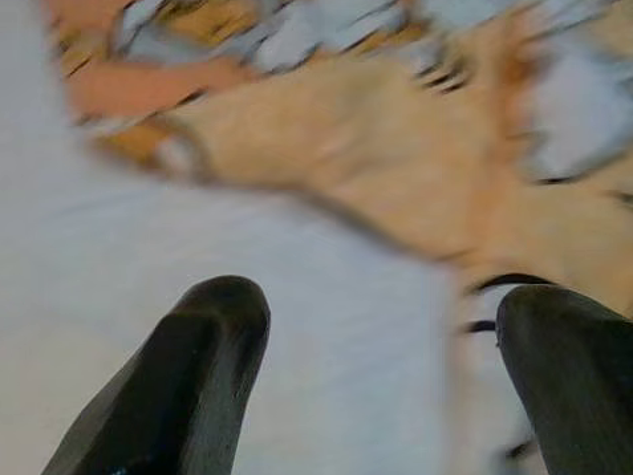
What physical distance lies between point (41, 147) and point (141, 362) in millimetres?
418

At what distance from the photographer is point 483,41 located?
41.6 centimetres

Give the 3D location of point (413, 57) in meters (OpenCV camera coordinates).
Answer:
(0.079, -0.146, 0.442)

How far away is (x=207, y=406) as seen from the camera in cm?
6.9

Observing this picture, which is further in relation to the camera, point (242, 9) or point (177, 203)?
point (242, 9)

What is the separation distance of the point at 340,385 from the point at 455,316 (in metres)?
0.07

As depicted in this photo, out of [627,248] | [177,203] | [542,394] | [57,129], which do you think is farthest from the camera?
[57,129]

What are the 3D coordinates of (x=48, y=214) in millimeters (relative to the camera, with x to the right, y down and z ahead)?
(-185, -16, 383)

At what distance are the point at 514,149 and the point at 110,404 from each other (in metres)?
0.33

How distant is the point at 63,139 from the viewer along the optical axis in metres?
0.44

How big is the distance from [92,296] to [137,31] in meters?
0.33

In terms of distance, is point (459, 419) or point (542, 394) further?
point (459, 419)

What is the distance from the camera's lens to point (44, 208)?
1.267ft

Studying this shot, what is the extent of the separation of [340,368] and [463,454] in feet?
0.24

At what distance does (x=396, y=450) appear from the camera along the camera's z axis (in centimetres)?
25.1

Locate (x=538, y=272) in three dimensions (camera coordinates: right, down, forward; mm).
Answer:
(122, 19, 292)

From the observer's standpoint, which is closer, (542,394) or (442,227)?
(542,394)

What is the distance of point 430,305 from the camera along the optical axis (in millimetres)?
300

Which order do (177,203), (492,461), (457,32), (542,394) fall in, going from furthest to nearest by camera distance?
(457,32) > (177,203) > (492,461) > (542,394)

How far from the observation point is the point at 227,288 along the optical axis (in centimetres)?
9.8

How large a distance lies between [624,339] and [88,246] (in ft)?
1.13

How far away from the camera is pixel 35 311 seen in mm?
326

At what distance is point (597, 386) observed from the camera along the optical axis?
0.07 metres
